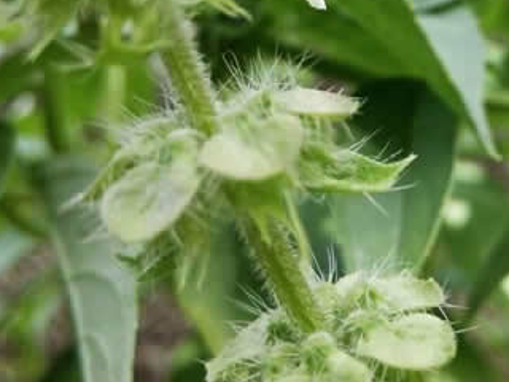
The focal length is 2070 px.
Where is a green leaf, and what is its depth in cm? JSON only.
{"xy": [409, 27], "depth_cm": 10.7}
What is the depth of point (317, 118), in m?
0.077
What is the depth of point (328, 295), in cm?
8.0
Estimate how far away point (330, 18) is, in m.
0.130
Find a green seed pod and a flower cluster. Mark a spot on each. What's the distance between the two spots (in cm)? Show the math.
Green seed pod: pixel (153, 191), depth ≈ 7.3 cm
Flower cluster: pixel (236, 164), depth ≈ 7.2 cm
Offset in the image plane ≈ 0.3 cm
Depth offset = 7.3 - 7.2 = 0.1 cm
Total distance = √(offset in the image plane² + depth offset²) = √(0.3² + 0.1²) = 0.3 cm
